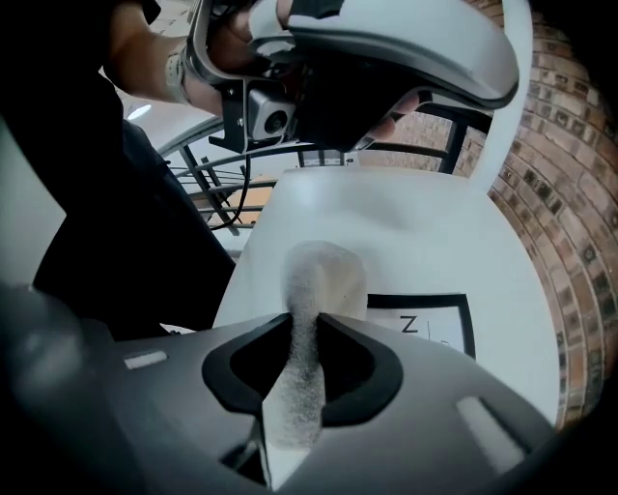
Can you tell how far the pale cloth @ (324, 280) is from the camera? around 12.0 centimetres
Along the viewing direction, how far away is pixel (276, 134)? around 9.0 centimetres
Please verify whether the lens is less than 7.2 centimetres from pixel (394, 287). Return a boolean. false
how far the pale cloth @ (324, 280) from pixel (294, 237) around 12.2 centimetres
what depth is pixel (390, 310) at around 14.3 centimetres
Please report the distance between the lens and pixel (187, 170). around 76.9 centimetres
